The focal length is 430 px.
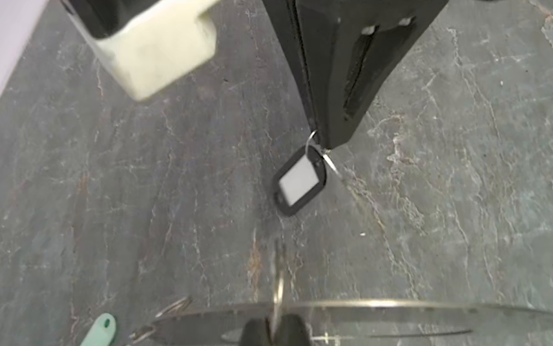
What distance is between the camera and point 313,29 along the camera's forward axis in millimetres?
142

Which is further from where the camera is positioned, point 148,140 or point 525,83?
point 148,140

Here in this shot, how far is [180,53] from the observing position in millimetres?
116

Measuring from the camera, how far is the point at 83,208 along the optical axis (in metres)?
0.424

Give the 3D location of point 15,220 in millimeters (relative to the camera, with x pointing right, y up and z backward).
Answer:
(-271, -43, -458)

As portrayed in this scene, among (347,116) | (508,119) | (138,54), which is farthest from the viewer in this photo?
(508,119)

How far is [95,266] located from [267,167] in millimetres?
174

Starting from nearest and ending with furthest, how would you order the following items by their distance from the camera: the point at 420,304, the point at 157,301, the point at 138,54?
1. the point at 138,54
2. the point at 420,304
3. the point at 157,301

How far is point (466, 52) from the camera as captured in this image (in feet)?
1.079

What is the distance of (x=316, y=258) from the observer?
0.318 m

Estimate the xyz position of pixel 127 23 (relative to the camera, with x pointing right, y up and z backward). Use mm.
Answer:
(-38, 36, -106)

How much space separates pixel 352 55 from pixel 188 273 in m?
0.249

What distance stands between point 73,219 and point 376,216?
0.941ft

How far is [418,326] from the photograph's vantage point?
0.915 feet

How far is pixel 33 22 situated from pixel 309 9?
62.5 centimetres

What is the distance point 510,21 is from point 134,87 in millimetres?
313

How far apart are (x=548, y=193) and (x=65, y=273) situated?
0.384 meters

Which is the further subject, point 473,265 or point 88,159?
point 88,159

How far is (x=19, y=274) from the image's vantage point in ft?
1.394

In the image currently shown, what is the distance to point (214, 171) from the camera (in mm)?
380

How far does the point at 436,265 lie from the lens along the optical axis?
28.7 cm

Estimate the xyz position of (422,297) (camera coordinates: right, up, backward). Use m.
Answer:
(0.089, -0.068, -0.284)

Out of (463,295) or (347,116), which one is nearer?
(347,116)
